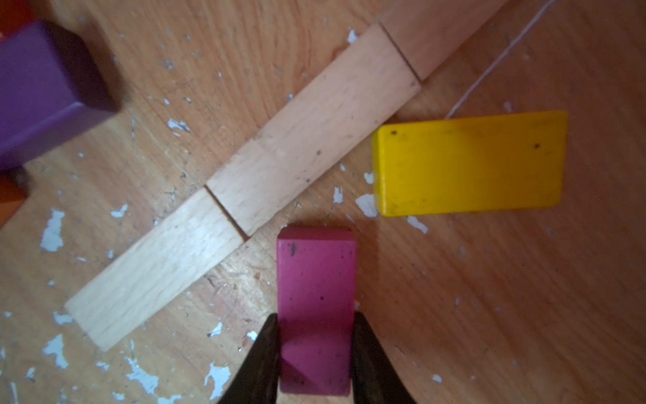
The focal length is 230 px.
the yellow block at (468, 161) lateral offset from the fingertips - 5.1 centimetres to the right.
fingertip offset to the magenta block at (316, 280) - 0.0 centimetres to the left, 2.7 centimetres up, 0.3 centimetres back.
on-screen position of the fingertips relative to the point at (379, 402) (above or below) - Above.
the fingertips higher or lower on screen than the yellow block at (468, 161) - Lower.
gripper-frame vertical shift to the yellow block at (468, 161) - 6.4 centimetres up.
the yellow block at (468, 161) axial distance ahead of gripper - 1.1 centimetres.
